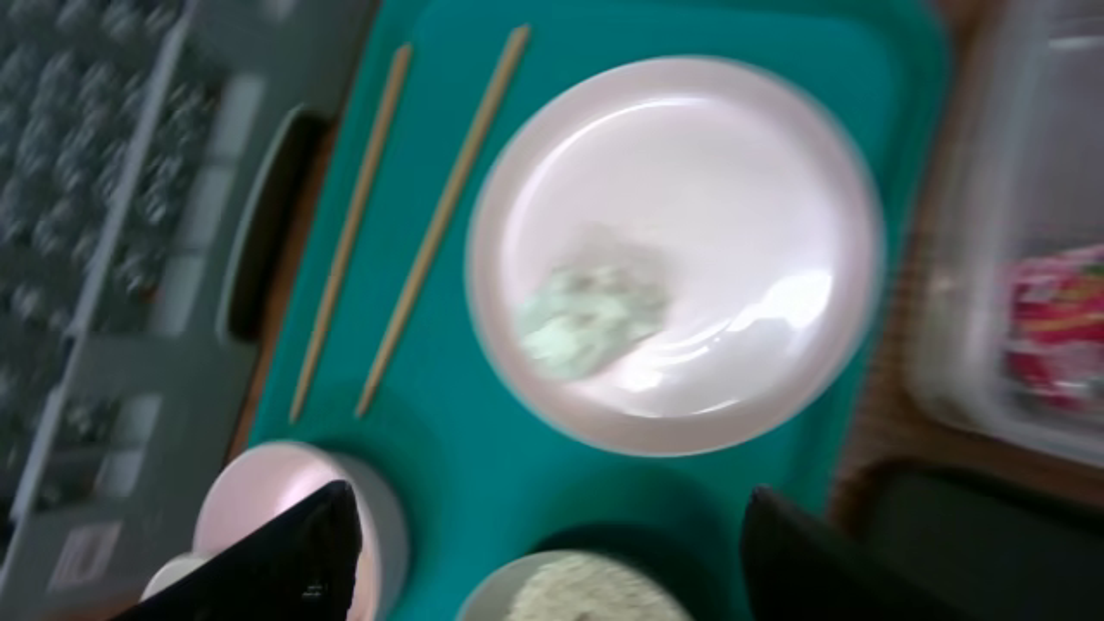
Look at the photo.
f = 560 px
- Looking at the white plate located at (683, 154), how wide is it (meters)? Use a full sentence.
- In reality, the white plate located at (683, 154) is 0.189 meters wide.
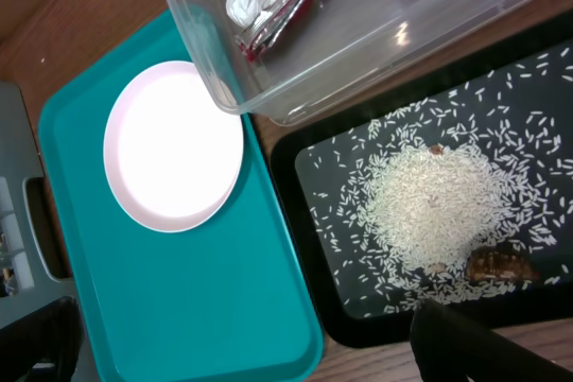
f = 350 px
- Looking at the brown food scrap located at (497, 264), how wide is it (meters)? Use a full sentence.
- In reality, the brown food scrap located at (497, 264) is 0.023 meters wide.
